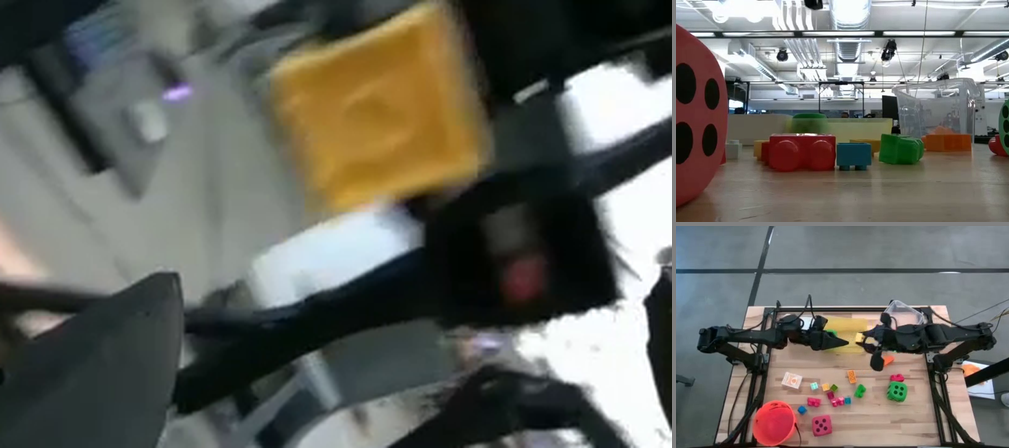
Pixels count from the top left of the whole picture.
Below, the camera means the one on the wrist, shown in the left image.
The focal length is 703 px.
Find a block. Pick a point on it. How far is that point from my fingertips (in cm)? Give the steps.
Where the fingertips would meet: pixel (410, 297), depth ≈ 11.0 cm
Block: pixel (379, 105), depth ≈ 12.7 cm
Ahead = object depth - fingertip depth = 12.7 - 11.0 = 1.7 cm
Right of the fingertips ≈ -0.4 cm
Down from the fingertips ≈ -3.2 cm
Straight-line distance = √(ahead² + right² + down²) = √(1.7² + (-0.4)² + (-3.2)²) = 3.6 cm
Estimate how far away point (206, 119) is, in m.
4.78
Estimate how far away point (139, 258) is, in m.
2.97
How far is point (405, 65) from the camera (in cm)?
12.4
